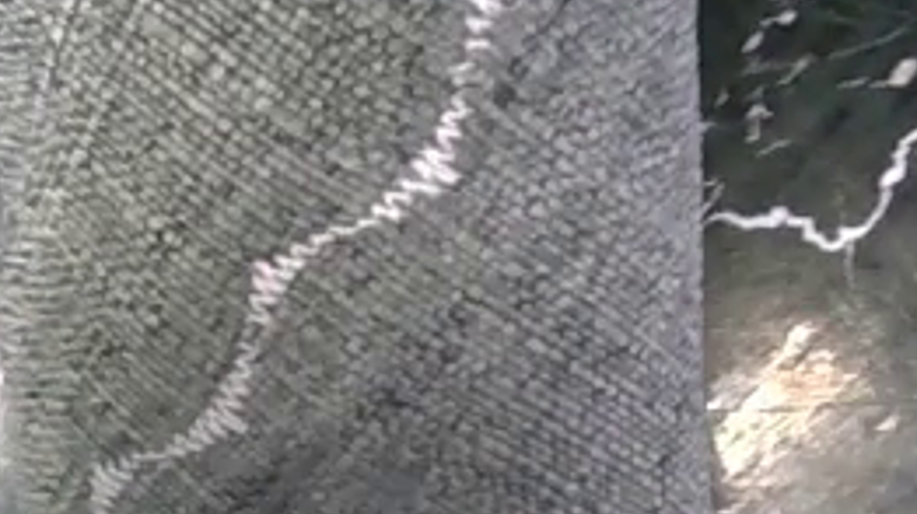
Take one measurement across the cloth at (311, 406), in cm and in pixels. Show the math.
Actual span ~ 5.8 cm
Edges: (5, 456), (696, 345)
Span in the image = sqrt((696 - 5)**2 + (456 - 345)**2) = 700 px
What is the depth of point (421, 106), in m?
0.10
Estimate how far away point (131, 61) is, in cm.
9.6
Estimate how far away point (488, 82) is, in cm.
9.6
